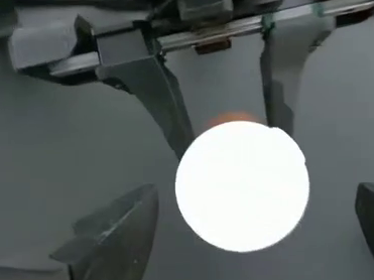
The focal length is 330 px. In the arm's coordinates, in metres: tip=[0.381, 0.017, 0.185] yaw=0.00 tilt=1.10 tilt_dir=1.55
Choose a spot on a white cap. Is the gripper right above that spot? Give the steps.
White cap: at (243, 187)
Going straight down, the gripper lands at: (257, 194)
Error right in the picture ≈ -0.005 m
Error up in the picture ≈ -0.001 m
Picture right, in the arm's axes = (cos(yaw), sin(yaw)) = (cos(0.00), sin(0.00)) = (1.000, 0.000)
Picture up, in the arm's axes = (-sin(yaw), cos(yaw)) = (0.000, 1.000)
Move = error right × picture right + error up × picture up = -0.005 × (1.000, 0.000) + (-0.001) × (0.000, 1.000) = (-0.005, -0.001) m
Goal = tip + move = (0.381, 0.017) + (-0.005, -0.001) = (0.376, 0.016) m
Distance to move = √((-0.005)² + (-0.001)²) = 0.005 m
Lined up (within 0.02 m)? 0.005 < 0.02, so yes
